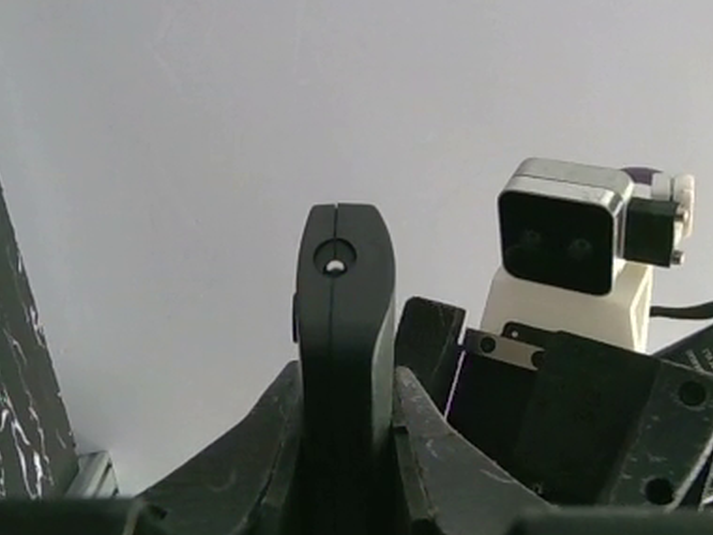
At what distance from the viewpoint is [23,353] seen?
0.608 metres

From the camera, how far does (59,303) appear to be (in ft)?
2.418

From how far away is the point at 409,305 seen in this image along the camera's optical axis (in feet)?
0.881

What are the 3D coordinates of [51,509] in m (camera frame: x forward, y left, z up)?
(0.034, 0.014, -0.011)

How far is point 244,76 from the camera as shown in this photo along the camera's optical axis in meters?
0.714

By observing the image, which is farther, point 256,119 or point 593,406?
point 256,119

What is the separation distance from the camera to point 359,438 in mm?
100

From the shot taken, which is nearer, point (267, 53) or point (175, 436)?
point (267, 53)

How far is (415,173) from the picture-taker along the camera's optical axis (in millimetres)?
750

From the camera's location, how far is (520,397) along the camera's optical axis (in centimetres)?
26.2

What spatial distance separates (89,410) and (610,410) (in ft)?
2.141

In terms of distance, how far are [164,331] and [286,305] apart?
0.423 feet

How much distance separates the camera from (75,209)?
71.9 centimetres

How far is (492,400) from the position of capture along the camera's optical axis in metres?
0.266

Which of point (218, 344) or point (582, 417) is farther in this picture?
point (218, 344)

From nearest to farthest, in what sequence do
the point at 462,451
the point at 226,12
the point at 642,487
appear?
1. the point at 462,451
2. the point at 642,487
3. the point at 226,12

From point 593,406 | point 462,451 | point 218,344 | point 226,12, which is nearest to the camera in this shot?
point 462,451

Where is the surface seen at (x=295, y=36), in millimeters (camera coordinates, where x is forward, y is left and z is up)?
(711, 59, 223)

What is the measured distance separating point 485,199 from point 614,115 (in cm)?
15.8

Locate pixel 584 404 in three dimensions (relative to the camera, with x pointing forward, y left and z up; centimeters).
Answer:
(24.0, -7.5, -4.5)

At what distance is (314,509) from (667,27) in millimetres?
761

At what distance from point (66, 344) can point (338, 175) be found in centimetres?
32.9

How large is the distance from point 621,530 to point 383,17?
0.728m
